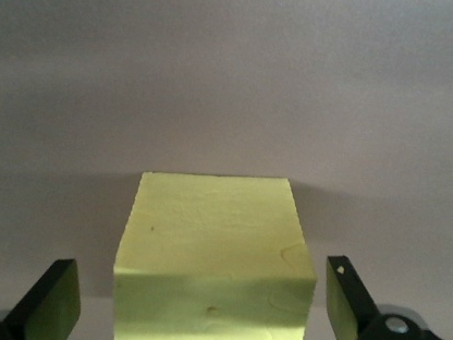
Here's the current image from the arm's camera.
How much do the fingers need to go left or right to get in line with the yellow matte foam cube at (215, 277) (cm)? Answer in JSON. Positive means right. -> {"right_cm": 0.6}
